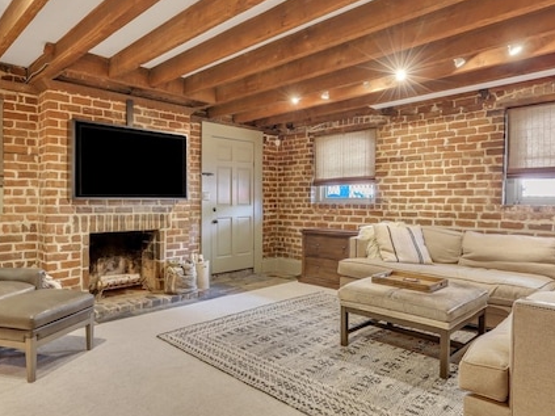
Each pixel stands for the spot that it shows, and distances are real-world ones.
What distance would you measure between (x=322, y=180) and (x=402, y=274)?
2779mm

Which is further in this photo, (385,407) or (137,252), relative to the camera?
(137,252)

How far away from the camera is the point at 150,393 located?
2.30 m

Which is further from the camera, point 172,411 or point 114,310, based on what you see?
point 114,310

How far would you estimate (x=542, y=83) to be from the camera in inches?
158

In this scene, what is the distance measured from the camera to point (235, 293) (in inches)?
189

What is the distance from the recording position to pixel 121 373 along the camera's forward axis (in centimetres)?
254

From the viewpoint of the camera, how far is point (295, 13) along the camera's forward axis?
2544 mm

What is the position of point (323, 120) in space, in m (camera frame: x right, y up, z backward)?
(0.66, 1.31, -5.82)

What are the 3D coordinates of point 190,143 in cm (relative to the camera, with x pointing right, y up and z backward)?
(-119, 87, -518)

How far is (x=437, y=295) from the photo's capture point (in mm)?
2808

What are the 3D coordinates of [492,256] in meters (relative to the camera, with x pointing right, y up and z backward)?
(2.09, -0.47, -4.02)

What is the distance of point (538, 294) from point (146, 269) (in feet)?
12.9

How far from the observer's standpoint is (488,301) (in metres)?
3.38

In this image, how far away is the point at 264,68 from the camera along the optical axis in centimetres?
343

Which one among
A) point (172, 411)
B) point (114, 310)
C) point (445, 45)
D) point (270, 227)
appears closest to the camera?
point (172, 411)

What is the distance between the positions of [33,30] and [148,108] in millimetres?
1667

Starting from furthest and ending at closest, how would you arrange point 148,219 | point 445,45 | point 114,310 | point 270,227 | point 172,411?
point 270,227 → point 148,219 → point 114,310 → point 445,45 → point 172,411

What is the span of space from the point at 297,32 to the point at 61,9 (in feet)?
5.71

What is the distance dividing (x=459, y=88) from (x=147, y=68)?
3215mm

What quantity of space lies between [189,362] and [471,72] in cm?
368

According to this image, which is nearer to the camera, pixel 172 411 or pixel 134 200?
pixel 172 411

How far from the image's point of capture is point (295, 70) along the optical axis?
12.1 feet
